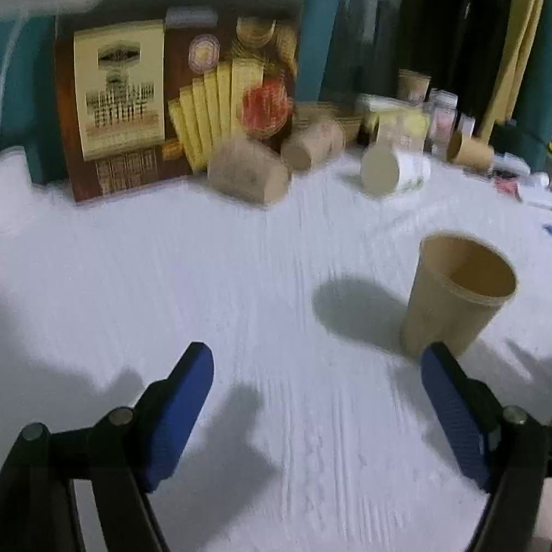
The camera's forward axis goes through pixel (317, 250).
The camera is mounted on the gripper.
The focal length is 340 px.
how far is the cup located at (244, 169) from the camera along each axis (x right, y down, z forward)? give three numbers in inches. [-3.2, -3.9, 14.5]
